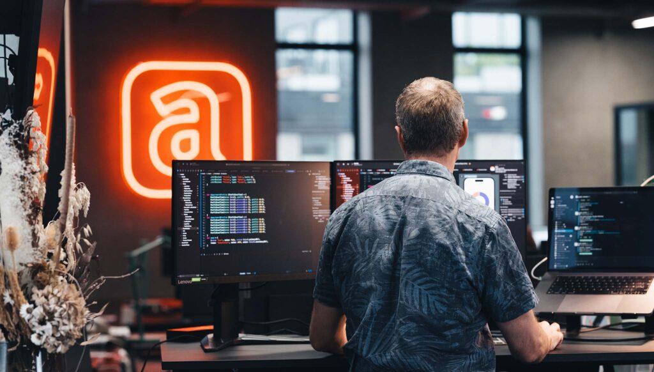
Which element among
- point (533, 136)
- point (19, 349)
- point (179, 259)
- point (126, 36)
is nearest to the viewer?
point (19, 349)

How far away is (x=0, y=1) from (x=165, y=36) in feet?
16.0

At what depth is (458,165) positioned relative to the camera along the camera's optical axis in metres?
2.61

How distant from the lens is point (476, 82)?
793 centimetres

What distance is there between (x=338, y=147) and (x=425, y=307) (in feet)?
19.9

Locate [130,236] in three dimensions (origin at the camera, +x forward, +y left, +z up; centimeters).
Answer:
(683, 185, -48)

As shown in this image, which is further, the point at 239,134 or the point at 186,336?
the point at 239,134

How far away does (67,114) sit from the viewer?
3.47 m

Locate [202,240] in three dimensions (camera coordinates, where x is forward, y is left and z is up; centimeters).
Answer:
(234, 40, -17)

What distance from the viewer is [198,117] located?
646 cm

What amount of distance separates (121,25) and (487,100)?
12.9 ft

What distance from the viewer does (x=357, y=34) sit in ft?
25.0

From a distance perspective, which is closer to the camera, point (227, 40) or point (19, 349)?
point (19, 349)

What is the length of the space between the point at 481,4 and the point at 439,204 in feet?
18.4

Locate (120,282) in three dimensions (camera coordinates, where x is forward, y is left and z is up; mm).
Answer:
(6730, 1913, -890)

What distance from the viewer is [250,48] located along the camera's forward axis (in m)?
7.04

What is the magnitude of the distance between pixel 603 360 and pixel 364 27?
5700mm

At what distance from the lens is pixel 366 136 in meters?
7.42

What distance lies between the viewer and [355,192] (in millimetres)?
2543

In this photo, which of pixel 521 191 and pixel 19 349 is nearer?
pixel 19 349

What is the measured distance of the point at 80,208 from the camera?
1887mm

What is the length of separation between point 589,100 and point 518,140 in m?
0.87

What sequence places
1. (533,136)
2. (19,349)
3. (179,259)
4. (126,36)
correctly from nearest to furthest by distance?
(19,349)
(179,259)
(126,36)
(533,136)
